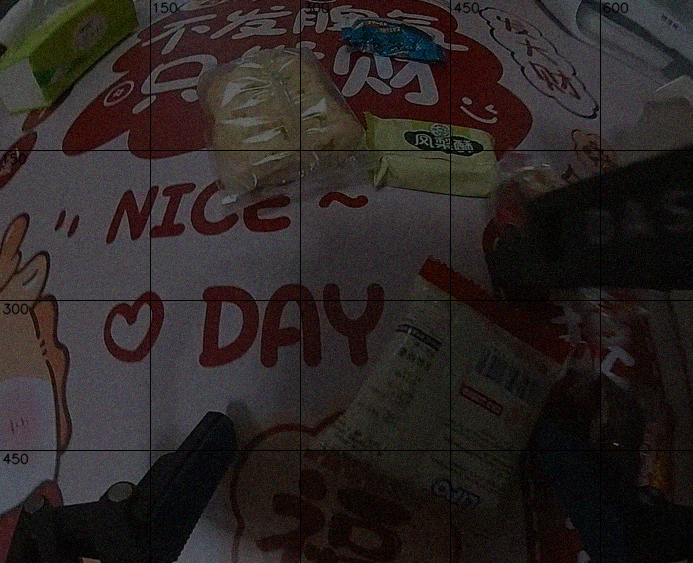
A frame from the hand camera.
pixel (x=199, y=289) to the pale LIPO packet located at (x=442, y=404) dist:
10 cm
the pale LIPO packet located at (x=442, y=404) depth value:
11 cm
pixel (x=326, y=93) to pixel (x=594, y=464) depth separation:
9 cm
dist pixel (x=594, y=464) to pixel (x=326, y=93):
18 cm
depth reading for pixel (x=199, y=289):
14 cm
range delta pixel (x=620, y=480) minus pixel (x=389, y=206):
-10 cm
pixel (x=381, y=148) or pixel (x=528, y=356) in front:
pixel (x=528, y=356)
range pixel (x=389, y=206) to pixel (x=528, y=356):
9 cm
